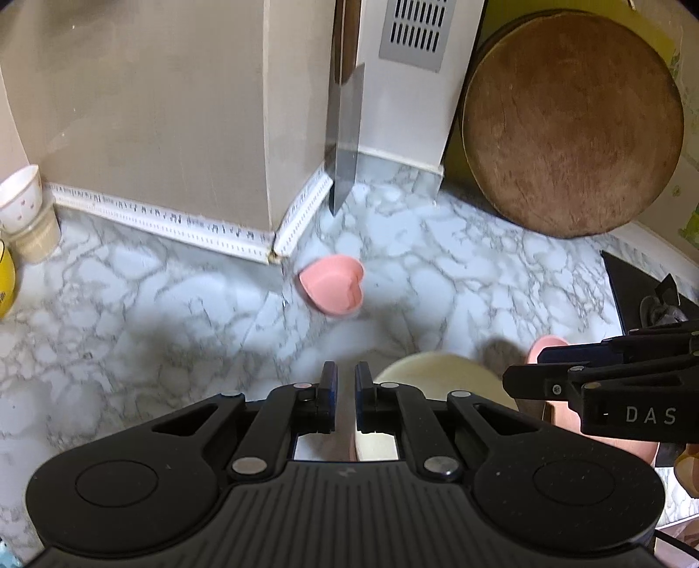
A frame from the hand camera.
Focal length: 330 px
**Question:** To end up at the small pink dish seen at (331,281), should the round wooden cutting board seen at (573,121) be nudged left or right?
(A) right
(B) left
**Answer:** (B) left

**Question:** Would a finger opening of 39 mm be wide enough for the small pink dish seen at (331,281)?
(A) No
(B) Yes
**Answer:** (A) No

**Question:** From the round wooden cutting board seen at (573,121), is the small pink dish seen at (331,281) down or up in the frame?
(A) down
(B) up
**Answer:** (A) down

